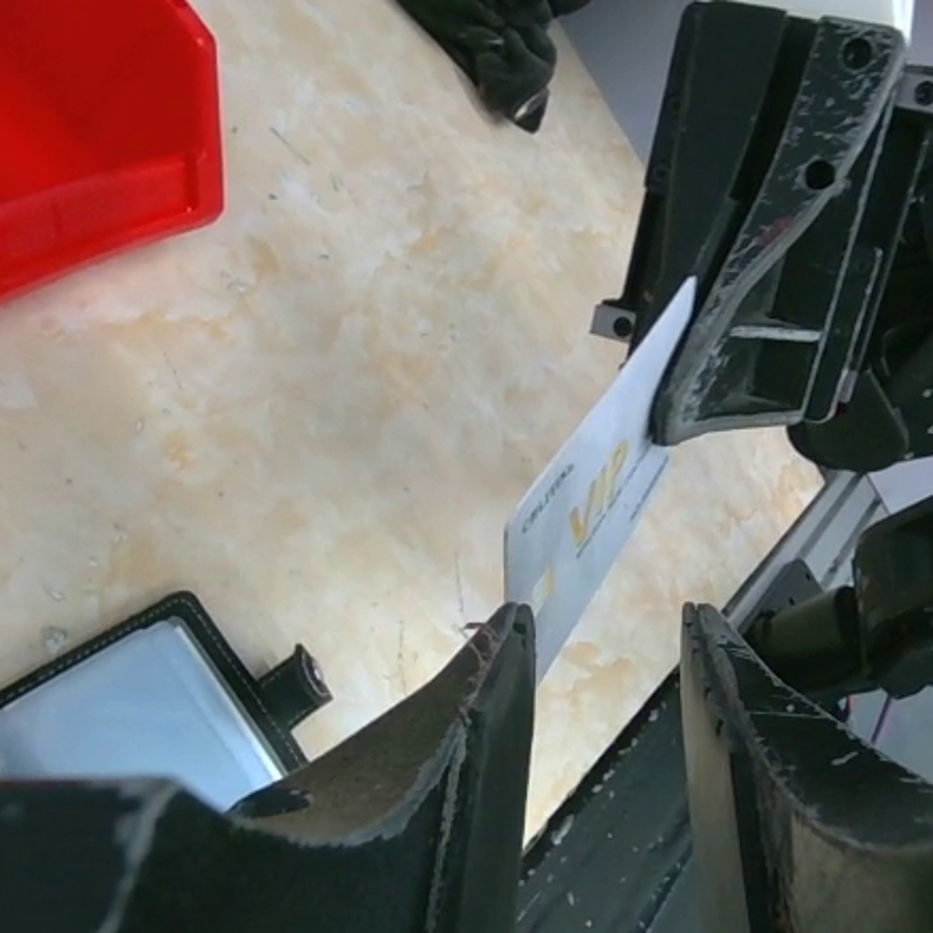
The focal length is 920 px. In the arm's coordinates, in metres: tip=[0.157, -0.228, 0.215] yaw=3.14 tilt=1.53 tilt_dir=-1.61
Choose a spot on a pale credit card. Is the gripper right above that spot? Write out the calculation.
Pale credit card: pixel (581, 506)
Going straight down, the gripper lands at: (113, 872)
Error right in the picture: about -0.001 m
Error up in the picture: about 0.026 m
Picture right, in the arm's axes = (cos(yaw), sin(yaw)) = (cos(3.14), sin(3.14)) = (-1.000, 0.002)
Picture up, in the arm's axes = (-sin(yaw), cos(yaw)) = (-0.002, -1.000)
Move = error right * picture right + error up * picture up = -0.001 * (-1.000, 0.002) + 0.026 * (-0.002, -1.000) = (0.001, -0.026) m
Goal = tip + move = (0.157, -0.228) + (0.001, -0.026) = (0.158, -0.254) m
Distance to move = sqrt(0.001^2 + (-0.026)^2) = 0.026 m
Lined up (within 0.02 m)? 0.026 >= 0.02, so no
